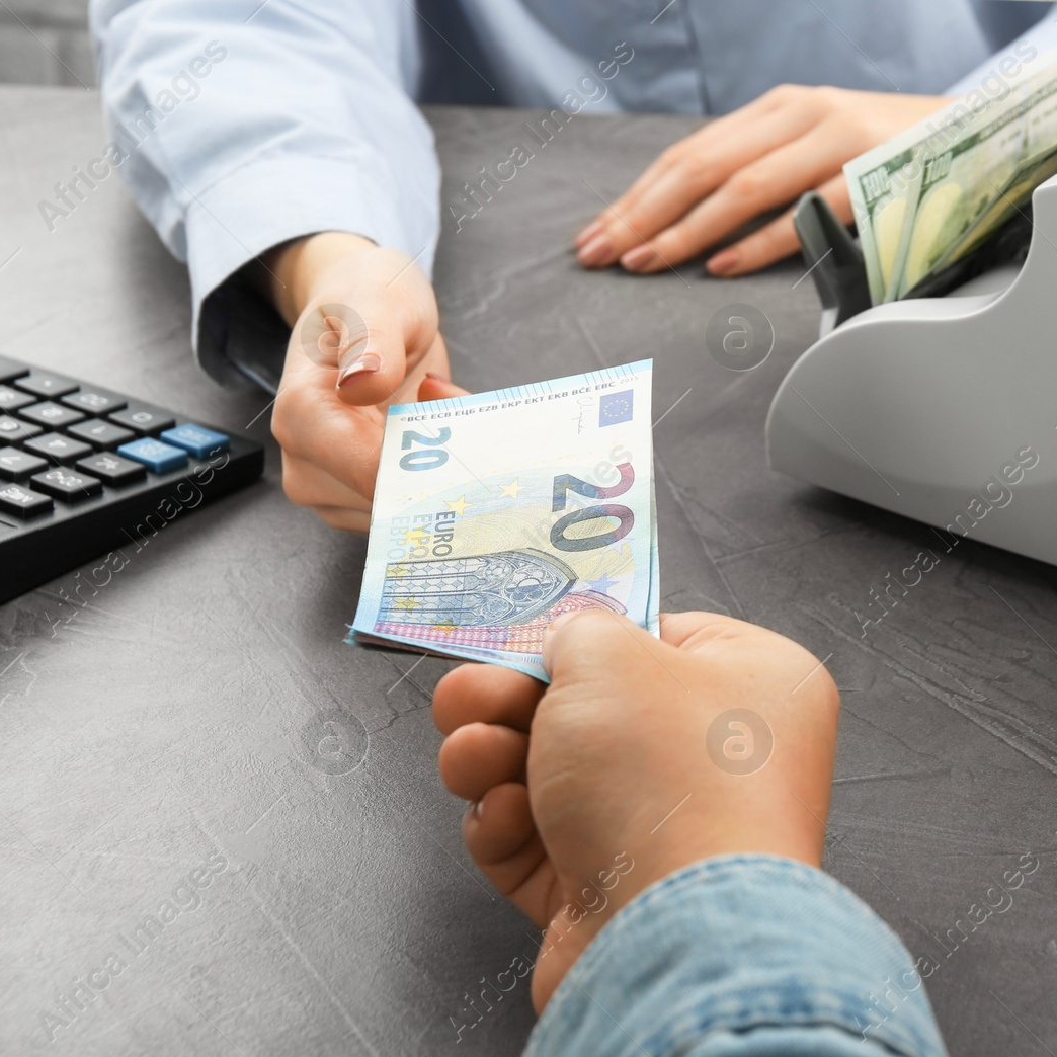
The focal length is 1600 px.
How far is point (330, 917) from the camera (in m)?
0.372
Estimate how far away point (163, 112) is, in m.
0.680
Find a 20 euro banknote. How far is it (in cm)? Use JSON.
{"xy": [512, 518], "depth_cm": 46.8}
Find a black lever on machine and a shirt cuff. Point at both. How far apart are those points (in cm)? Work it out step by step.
Black lever on machine: at (831, 261), depth ≈ 57.0 cm
Shirt cuff: at (261, 227), depth ≈ 62.0 cm
Difference in the image plane ≈ 21.3 cm
Depth difference = 62.0 - 57.0 = 5.0 cm
Straight-line distance = √(difference in the image plane² + depth difference²) = √(21.3² + 5.0²) = 21.9 cm
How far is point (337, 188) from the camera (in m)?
0.631
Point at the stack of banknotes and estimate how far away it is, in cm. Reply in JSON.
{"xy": [996, 159], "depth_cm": 55.4}
